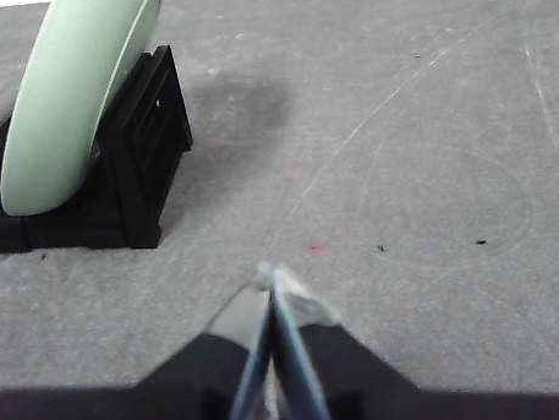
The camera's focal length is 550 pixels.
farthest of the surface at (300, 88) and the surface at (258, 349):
The surface at (300, 88)
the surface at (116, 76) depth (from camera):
26.6 cm
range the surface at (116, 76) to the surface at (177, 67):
26.4 cm
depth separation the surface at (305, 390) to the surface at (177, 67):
43.1 cm
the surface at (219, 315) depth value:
10.5 cm
